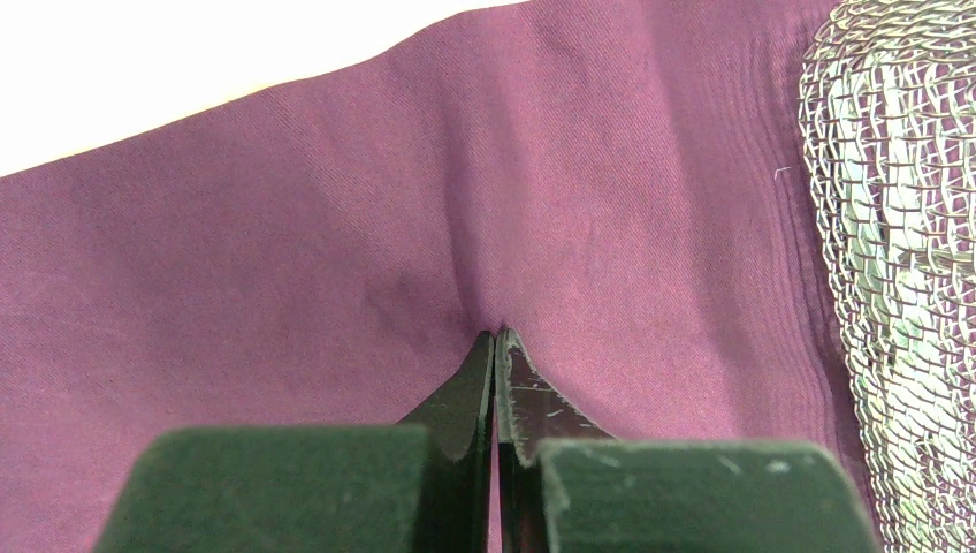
- distance, fingertips to the cloth located at (533,175) (mm): 49
